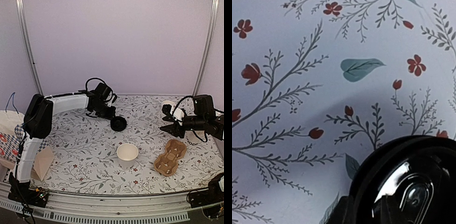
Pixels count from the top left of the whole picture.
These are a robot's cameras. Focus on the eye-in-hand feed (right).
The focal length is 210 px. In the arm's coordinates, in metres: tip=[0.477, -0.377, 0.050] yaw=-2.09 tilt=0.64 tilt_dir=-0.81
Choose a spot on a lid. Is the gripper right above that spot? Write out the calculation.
Lid: at (417, 193)
Where the gripper would land: (353, 182)
Error right in the image ≈ 0.035 m
Error up in the image ≈ -0.003 m
Image right, in the arm's axes = (cos(yaw), sin(yaw)) = (cos(-2.09), sin(-2.09)) = (-0.496, -0.868)
Image up, in the arm's axes = (-sin(yaw), cos(yaw)) = (0.868, -0.496)
Move = error right · image right + error up · image up = 0.035 · (-0.496, -0.868) + (-0.003) · (0.868, -0.496) = (-0.020, -0.029) m
Goal = tip + move = (0.477, -0.377) + (-0.020, -0.029) = (0.457, -0.406) m
Length of the move = √((-0.020)² + (-0.029)²) = 0.035 m
Lined up (within 0.02 m)? 0.035 ≥ 0.02, so no
